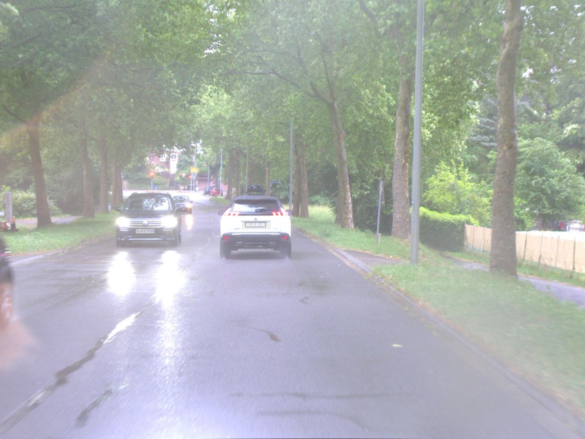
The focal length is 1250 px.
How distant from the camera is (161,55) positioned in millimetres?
48963

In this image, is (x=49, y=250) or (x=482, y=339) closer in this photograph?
(x=482, y=339)

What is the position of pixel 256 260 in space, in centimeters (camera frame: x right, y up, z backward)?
(-86, -97, -2955)

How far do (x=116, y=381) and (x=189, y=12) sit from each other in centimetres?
3390

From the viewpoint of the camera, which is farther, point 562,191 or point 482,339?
point 562,191

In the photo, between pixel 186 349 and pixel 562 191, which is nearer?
pixel 186 349

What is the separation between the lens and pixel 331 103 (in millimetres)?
57348

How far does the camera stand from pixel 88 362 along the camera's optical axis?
37.0ft

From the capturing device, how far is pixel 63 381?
1054 cm

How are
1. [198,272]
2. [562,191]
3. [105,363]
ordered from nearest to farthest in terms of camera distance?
[105,363] < [198,272] < [562,191]

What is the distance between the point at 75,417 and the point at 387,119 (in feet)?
162

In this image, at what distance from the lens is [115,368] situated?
11.0 meters

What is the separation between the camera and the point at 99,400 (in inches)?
371

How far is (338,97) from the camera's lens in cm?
5288

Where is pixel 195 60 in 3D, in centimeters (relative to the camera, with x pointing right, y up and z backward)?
(-408, 661, -5241)

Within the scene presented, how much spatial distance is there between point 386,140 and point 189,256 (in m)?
34.0

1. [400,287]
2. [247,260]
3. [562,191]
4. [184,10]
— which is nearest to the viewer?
[400,287]

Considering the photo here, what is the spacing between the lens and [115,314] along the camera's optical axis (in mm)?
16042

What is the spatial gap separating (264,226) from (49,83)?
21274 millimetres

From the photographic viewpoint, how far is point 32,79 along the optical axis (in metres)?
48.6

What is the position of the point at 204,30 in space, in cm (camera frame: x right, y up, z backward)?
(-346, 741, -4946)

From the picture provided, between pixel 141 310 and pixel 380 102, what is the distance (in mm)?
33147

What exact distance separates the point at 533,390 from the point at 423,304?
746 centimetres
